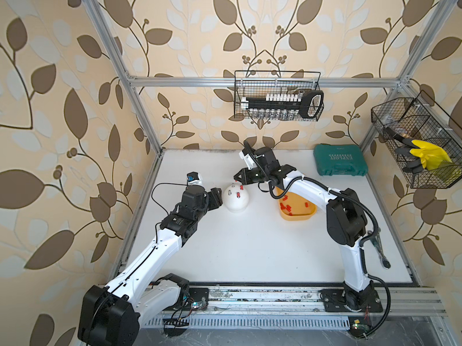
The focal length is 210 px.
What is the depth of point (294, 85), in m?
0.932
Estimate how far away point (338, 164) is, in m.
1.104
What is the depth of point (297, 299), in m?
0.763
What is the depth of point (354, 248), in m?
0.570
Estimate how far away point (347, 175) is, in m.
1.101
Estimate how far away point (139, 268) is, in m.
0.458
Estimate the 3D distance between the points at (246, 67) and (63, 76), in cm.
63.1
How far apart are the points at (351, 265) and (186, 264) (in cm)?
93.8
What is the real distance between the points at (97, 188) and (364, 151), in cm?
132.7
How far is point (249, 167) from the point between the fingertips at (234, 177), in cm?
11.2
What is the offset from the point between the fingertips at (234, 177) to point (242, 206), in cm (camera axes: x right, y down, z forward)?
3.6, 12.8, 1.2
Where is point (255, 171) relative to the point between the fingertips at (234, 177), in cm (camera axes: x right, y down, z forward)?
8.6, -2.5, -10.3
